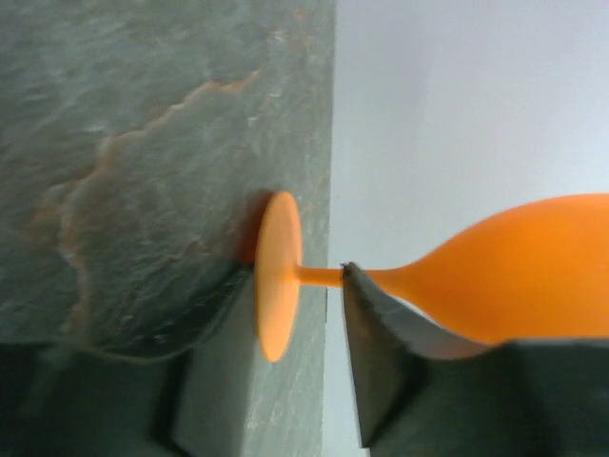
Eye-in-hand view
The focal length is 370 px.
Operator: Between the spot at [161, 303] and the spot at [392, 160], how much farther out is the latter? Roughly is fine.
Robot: about 8 inches
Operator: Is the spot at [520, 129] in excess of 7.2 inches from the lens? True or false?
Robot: true
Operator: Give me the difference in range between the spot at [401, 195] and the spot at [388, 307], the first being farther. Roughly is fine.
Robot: about 8 inches
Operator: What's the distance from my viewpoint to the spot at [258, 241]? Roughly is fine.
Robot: about 6 inches
